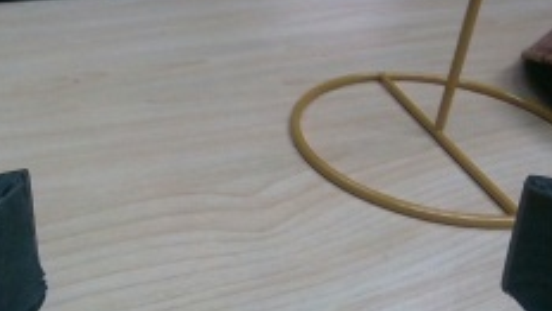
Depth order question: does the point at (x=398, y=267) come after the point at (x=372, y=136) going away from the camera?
nope
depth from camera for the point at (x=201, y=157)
10.4 inches
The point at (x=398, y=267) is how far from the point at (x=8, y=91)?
10.3 inches
